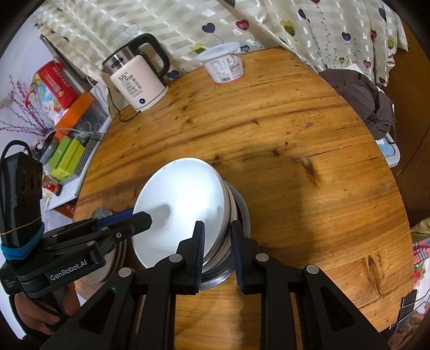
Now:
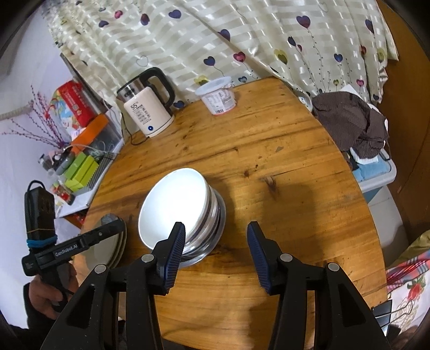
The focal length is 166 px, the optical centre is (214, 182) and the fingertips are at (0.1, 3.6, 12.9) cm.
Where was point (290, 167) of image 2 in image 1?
[326, 148]
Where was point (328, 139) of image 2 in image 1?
[358, 119]
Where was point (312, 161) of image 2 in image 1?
[347, 142]
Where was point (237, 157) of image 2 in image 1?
[260, 132]
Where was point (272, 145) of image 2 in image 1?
[299, 120]
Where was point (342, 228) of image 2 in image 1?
[383, 220]
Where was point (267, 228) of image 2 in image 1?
[311, 220]
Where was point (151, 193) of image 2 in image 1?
[150, 182]
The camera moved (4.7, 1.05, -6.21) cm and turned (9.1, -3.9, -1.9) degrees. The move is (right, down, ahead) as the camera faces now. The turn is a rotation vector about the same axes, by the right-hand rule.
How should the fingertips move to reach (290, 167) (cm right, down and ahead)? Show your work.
Same point in image 1: (326, 148)
Lens distortion: too large to triangulate
Estimated depth ≈ 24.4 cm
Right of the camera ≈ 12.2 cm
Down from the camera ≈ -2.4 cm
From the fingertips = (right, down, depth) − fingertips = (12.2, -2.4, 24.4) − (0.1, 3.6, 12.9) = (12.1, -6.0, 11.5) cm
If I closed now, would that point be between the fingertips? no
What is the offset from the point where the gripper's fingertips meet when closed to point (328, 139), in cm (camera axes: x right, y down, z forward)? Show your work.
Same point in image 1: (358, 119)
Lens distortion: too large to triangulate
Estimated depth ≈ 24.0 cm
Right of the camera ≈ 20.6 cm
Down from the camera ≈ -7.8 cm
From the fingertips = (right, down, depth) − fingertips = (20.6, -7.8, 24.0) − (0.1, 3.6, 12.9) = (20.5, -11.4, 11.1) cm
If I closed now, would that point be between the fingertips? no
